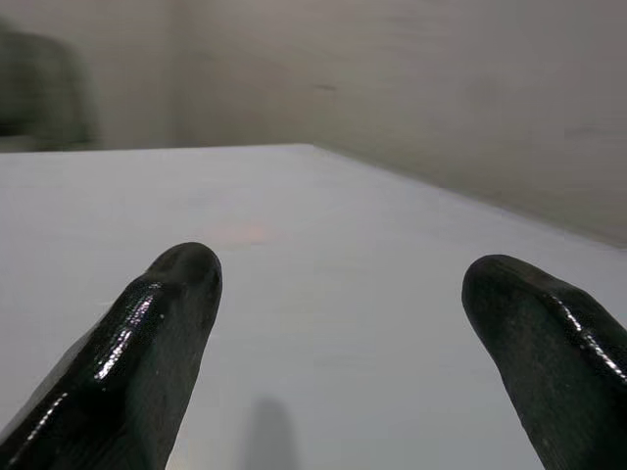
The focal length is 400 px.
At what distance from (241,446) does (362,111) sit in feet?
2.731

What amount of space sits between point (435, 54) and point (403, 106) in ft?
0.380

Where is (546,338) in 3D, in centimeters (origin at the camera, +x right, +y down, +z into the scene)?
(4.1, 1.9, 7.1)

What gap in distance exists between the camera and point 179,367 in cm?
7.5

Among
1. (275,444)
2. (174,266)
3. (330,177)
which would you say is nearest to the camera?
(174,266)

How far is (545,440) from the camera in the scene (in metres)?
0.071

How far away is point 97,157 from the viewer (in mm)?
829

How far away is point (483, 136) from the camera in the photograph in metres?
0.796

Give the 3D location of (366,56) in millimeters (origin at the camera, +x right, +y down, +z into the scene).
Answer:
(107, -391, 875)

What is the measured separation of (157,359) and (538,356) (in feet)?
0.223

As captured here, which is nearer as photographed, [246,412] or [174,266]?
[174,266]

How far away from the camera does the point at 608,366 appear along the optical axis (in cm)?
6.0

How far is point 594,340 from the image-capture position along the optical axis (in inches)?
2.50

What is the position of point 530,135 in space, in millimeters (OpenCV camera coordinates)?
(427, -196, 796)

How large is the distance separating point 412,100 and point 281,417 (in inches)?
29.87

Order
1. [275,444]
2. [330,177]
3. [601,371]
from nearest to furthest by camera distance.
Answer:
[601,371]
[275,444]
[330,177]

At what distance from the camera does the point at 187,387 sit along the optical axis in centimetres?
7.9

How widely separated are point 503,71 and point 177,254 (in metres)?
0.855

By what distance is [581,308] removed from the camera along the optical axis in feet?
0.227

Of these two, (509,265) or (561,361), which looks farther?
(509,265)

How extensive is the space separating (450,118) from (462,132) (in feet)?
0.124

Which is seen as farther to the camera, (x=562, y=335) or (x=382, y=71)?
(x=382, y=71)

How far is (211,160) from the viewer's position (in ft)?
2.674
